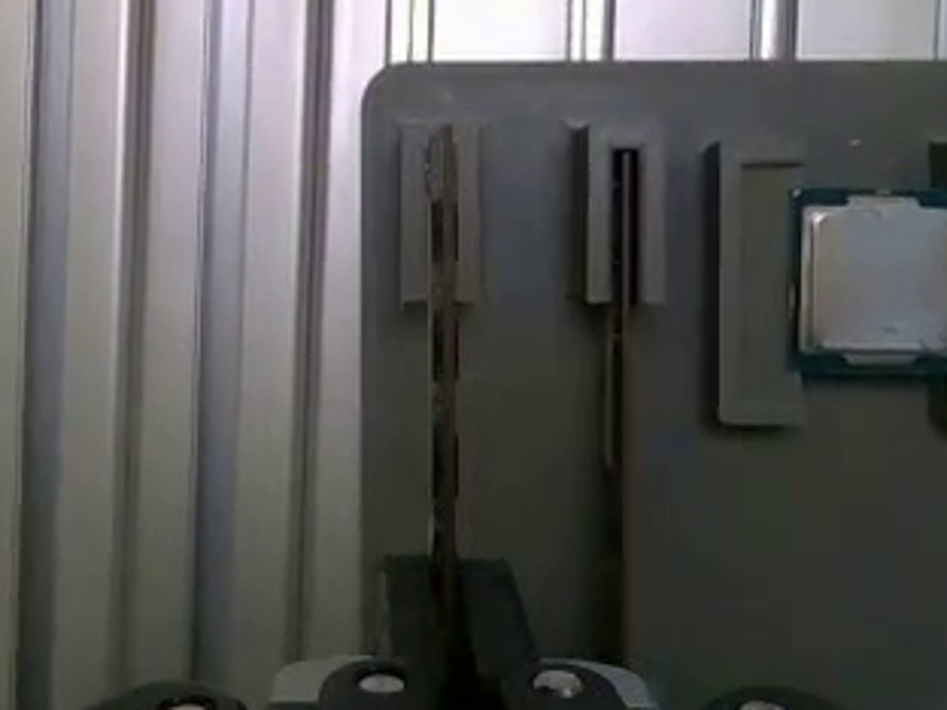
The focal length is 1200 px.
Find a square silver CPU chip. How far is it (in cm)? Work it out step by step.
Location: (878, 256)
Edges: (884, 192), (884, 371)
Size in pixels = 371 - 192 = 179 px
Actual size ~ 3.6 cm
Depth = focal length * actual size / size in pixels = 1200 * 3.6 / 179 = 24.1 cm
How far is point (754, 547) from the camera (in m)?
0.25
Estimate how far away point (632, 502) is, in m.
0.25
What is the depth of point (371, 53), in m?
0.26
